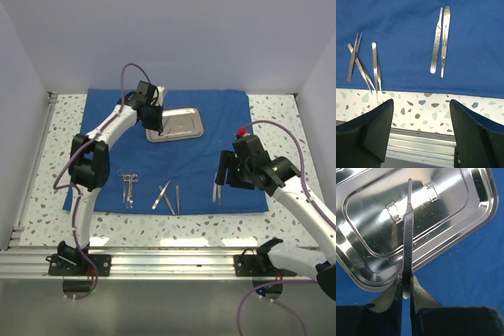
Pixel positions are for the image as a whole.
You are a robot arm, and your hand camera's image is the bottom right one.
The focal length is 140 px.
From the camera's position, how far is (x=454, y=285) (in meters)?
0.234

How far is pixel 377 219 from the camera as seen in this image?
175mm

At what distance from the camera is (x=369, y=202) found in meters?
0.167

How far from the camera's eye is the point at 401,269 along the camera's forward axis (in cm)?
19.8

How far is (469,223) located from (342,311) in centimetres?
21.8

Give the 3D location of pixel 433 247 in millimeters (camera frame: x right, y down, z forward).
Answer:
(20, -7, 208)

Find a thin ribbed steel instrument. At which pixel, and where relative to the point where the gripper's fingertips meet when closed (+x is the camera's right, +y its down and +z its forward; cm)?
(406, 227), offset (0.0, -5.1, -0.8)

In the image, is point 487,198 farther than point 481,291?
No

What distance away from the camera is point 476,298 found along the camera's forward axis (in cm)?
25.2

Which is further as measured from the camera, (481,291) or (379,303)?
(481,291)

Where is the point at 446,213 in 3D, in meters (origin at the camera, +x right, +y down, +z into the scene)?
(0.039, -0.056, 0.203)

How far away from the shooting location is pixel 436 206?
196 mm

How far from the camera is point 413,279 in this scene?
121mm

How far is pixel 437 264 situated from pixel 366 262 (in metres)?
0.106

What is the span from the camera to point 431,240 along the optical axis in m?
0.205

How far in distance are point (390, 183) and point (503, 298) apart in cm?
29.3

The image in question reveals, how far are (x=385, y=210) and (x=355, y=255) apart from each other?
0.227ft
